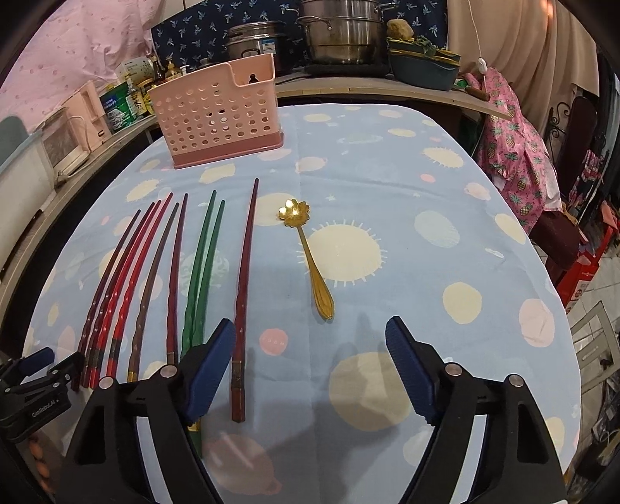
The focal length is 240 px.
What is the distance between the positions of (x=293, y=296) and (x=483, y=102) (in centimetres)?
81.7

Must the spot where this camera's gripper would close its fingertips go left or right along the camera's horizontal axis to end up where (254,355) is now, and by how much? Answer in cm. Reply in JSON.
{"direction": "left", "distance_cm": 3.8}

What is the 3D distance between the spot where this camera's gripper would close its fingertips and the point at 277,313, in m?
0.042

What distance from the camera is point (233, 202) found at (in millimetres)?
243

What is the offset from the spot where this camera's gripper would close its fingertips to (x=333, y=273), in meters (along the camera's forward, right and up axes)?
(0.050, 0.015, 0.027)

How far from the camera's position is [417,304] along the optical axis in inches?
6.17

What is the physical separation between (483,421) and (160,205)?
0.387 metres

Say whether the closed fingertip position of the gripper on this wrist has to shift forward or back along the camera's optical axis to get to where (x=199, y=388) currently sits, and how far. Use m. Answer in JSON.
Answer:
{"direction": "back", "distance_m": 0.062}

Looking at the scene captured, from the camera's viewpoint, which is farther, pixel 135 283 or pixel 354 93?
pixel 354 93

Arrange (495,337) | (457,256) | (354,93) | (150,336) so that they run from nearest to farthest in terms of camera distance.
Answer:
(495,337) → (150,336) → (457,256) → (354,93)

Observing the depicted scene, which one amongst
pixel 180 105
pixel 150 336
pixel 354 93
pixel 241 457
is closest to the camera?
pixel 241 457

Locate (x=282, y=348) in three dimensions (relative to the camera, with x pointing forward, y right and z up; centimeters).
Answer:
(14.7, -1.9, -5.7)

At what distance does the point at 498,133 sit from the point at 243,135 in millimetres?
776

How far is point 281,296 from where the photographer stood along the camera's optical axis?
171 millimetres

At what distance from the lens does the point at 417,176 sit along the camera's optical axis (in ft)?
0.835

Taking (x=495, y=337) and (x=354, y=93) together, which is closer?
(x=495, y=337)

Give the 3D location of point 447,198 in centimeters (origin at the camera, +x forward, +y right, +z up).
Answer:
(22.7, 14.9, 6.8)

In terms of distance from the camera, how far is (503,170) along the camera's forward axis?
21.90 inches

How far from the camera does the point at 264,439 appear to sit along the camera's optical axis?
0.360 ft

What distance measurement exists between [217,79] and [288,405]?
13.91 inches

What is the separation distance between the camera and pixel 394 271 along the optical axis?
0.176 m

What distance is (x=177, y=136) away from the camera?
0.939 feet

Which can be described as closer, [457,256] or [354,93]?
[457,256]

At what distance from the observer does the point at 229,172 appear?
0.284 m

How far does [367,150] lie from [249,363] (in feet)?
0.956

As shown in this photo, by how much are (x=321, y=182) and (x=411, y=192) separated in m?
0.099

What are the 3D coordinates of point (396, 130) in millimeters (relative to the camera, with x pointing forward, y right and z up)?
(346, 144, 221)
